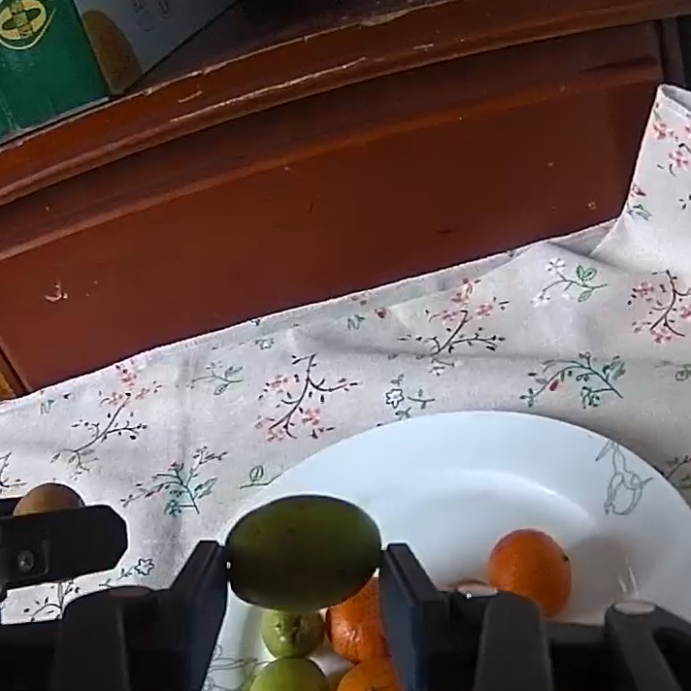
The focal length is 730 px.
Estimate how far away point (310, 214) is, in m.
0.392
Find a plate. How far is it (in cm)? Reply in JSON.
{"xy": [504, 460], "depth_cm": 29.6}
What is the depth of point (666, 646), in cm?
7.7
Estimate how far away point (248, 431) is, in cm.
37.8
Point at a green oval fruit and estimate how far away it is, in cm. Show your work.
Position in the image: (305, 551)
Endpoints: (298, 494), (311, 613)
Size in pixels = √((311 - 298)² + (613 - 494)²) = 120 px
Actual size ≈ 2.5 cm
Depth = focal length · actual size / size in pixels = 730 · 2.5 / 120 = 15.2 cm
